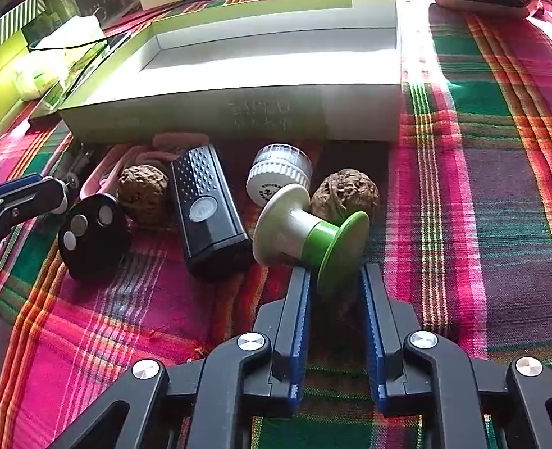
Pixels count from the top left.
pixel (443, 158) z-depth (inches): 6.1
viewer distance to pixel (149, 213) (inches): 6.4
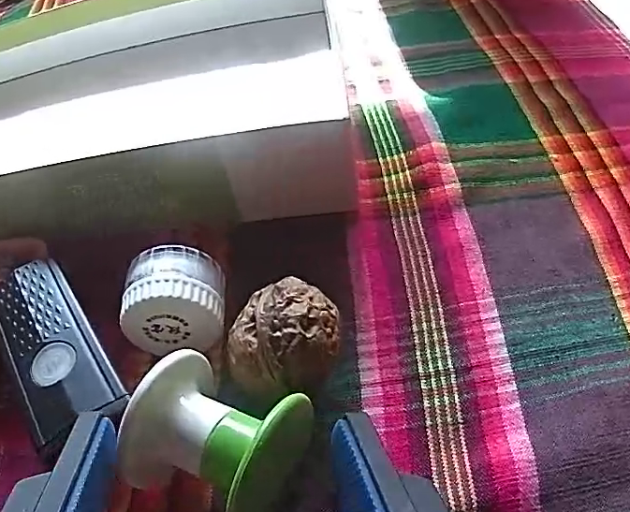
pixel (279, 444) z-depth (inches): 4.4
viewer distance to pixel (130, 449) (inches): 4.5
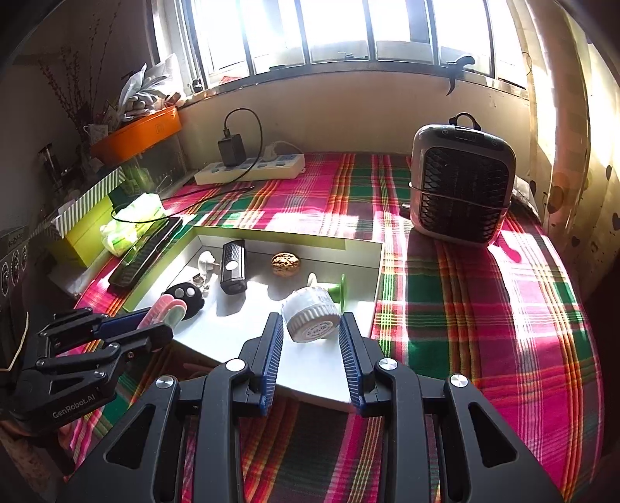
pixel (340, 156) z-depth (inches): 19.4
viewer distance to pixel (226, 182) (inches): 18.8
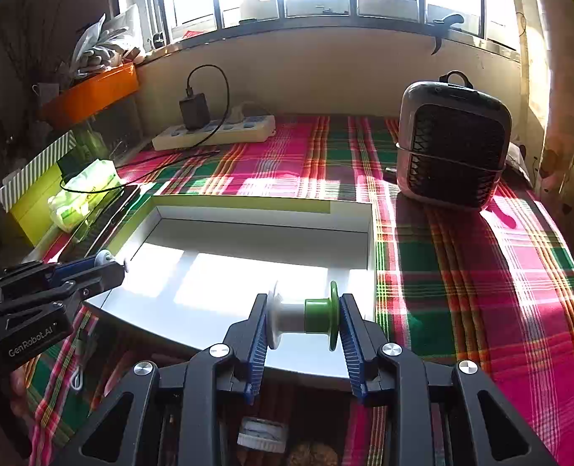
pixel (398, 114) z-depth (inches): 18.2
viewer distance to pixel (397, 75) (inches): 16.1
